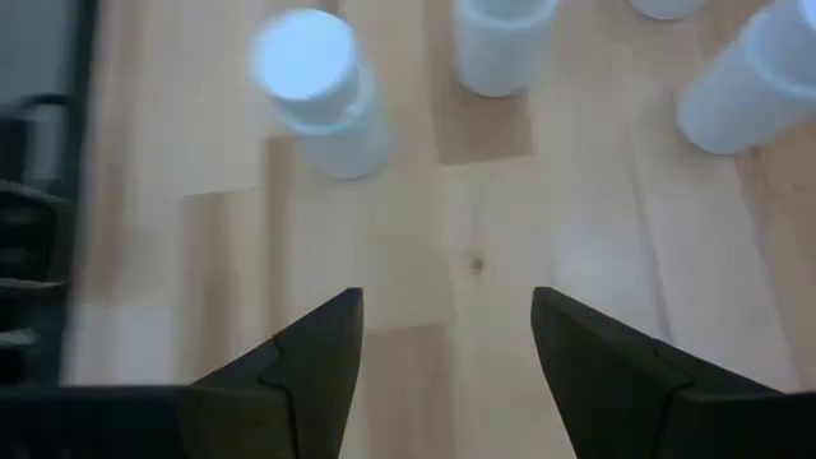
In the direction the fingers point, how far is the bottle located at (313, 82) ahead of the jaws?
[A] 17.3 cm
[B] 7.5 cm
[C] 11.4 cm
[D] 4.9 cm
D

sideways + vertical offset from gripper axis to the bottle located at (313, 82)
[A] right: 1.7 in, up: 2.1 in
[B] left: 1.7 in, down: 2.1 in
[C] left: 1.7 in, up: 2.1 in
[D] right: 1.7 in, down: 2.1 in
C

